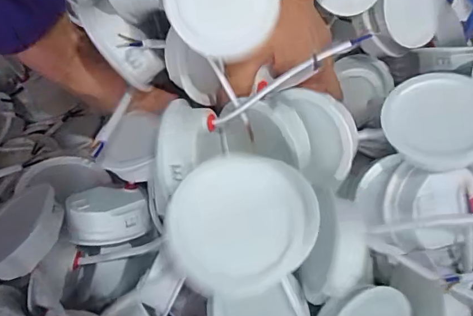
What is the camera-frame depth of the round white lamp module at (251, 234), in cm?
23.9
